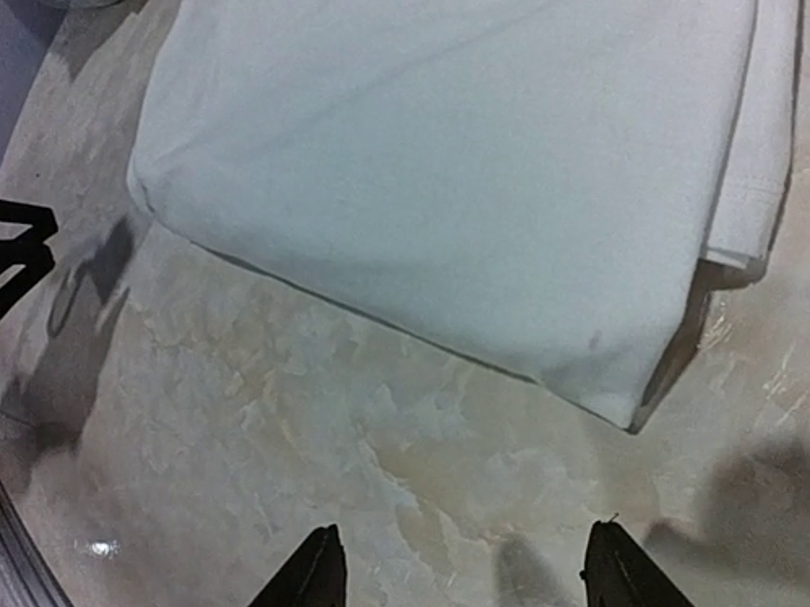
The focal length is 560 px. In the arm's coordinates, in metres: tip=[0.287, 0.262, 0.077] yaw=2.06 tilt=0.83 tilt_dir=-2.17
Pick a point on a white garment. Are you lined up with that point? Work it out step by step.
White garment: at (443, 104)
Where the gripper would land if lowered straight down: (569, 502)
Offset right in the image ≈ -0.018 m
Offset up in the image ≈ 0.114 m
Image right, in the arm's axes = (cos(yaw), sin(yaw)) = (cos(2.06), sin(2.06)) = (-0.470, 0.883)
Image up, in the arm's axes = (-sin(yaw), cos(yaw)) = (-0.883, -0.470)
Move = offset right × image right + offset up × image up = -0.018 × (-0.470, 0.883) + 0.114 × (-0.883, -0.470) = (-0.092, -0.069) m
New position = tip + move = (0.287, 0.262) + (-0.092, -0.069) = (0.195, 0.193) m
Distance to move = √((-0.092)² + (-0.069)²) = 0.115 m
Lined up (within 0.02 m)? 0.115 ≥ 0.02, so no
